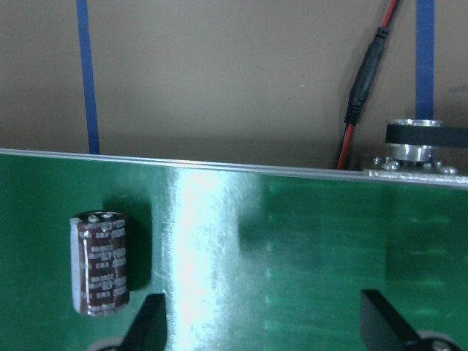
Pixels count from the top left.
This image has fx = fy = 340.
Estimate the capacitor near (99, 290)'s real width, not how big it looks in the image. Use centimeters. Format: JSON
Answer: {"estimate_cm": 3.0}
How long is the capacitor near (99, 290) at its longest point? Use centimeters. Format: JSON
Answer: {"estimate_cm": 6.0}
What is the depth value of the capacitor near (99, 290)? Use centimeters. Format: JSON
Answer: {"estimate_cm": 19.2}
